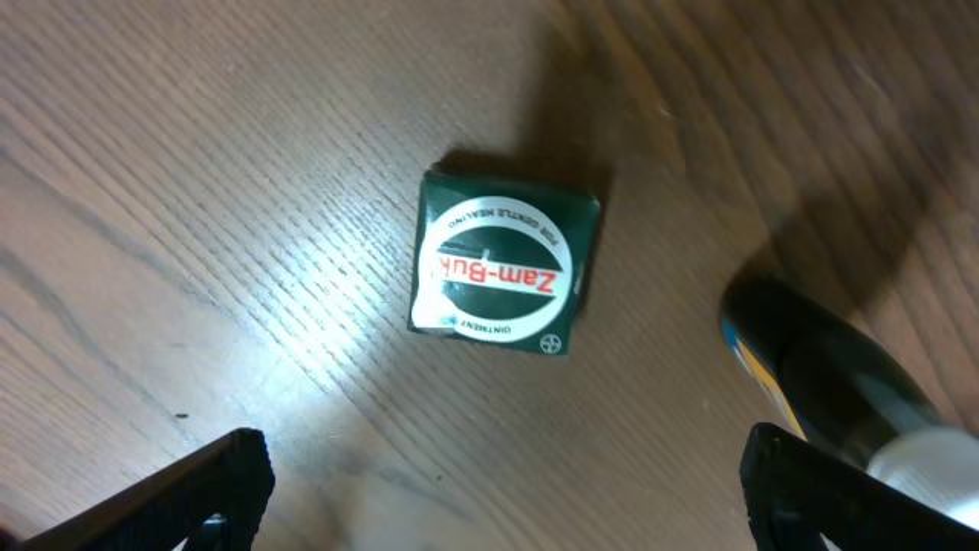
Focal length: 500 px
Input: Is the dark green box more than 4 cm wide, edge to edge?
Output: Yes.
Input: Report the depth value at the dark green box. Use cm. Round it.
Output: Somewhere near 18 cm.
